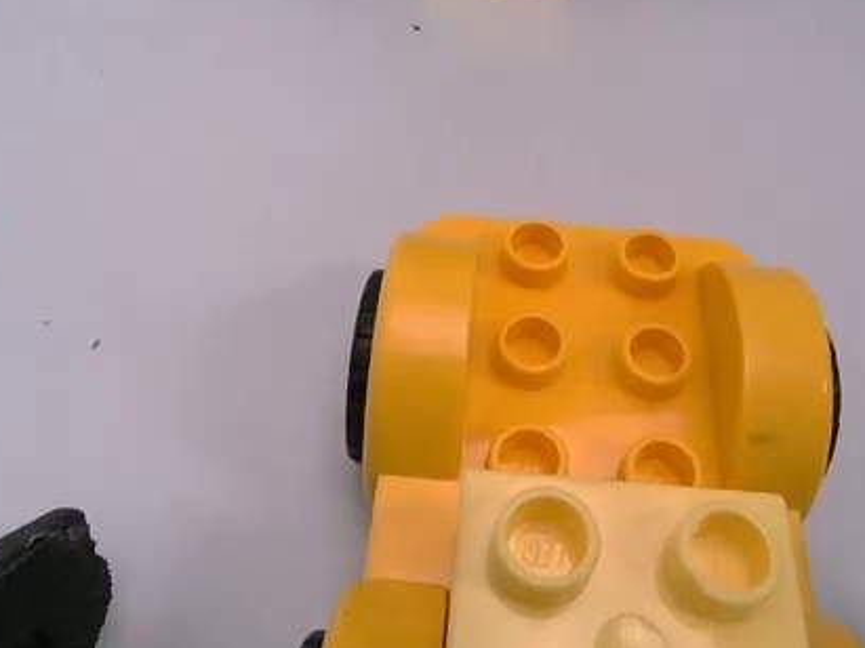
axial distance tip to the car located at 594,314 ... 0.03 meters.
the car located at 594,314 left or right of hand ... Right.
